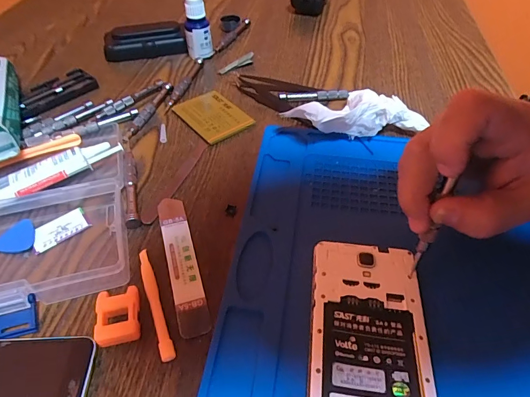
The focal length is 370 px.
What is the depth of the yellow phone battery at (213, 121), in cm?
38.3
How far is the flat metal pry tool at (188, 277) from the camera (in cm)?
26.8
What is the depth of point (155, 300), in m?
0.242
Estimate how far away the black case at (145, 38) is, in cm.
46.8
